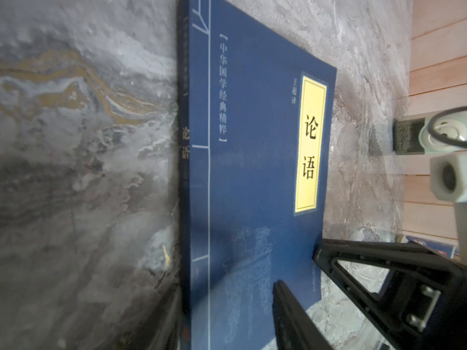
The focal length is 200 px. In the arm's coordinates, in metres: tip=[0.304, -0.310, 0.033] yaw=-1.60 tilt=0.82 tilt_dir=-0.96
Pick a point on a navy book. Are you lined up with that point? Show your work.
Navy book: at (249, 170)
Spot straight below the gripper: (220, 284)
Offset right in the image ≈ 0.019 m
Offset up in the image ≈ 0.055 m
Image right, in the arm's axes = (cos(yaw), sin(yaw)) = (cos(-1.60), sin(-1.60)) = (-0.029, -1.000)
Image up, in the arm's axes = (-sin(yaw), cos(yaw)) = (1.000, -0.029)
Move = offset right × image right + offset up × image up = 0.019 × (-0.029, -1.000) + 0.055 × (1.000, -0.029) = (0.054, -0.021) m
Goal = tip + move = (0.304, -0.310) + (0.054, -0.021) = (0.358, -0.331) m
Distance to move = √(0.054² + (-0.021)²) = 0.058 m
Lined up (within 0.02 m)? 0.058 ≥ 0.02, so no
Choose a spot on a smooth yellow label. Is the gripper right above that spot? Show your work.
Smooth yellow label: at (310, 145)
Spot straight below the gripper: (220, 284)
Offset right in the image ≈ 0.083 m
Offset up in the image ≈ 0.072 m
Image right, in the arm's axes = (cos(yaw), sin(yaw)) = (cos(-1.60), sin(-1.60)) = (-0.029, -1.000)
Image up, in the arm's axes = (-sin(yaw), cos(yaw)) = (1.000, -0.029)
Move = offset right × image right + offset up × image up = 0.083 × (-0.029, -1.000) + 0.072 × (1.000, -0.029) = (0.070, -0.085) m
Goal = tip + move = (0.304, -0.310) + (0.070, -0.085) = (0.374, -0.395) m
Distance to move = √(0.070² + (-0.085)²) = 0.110 m
Lined up (within 0.02 m)? 0.110 ≥ 0.02, so no
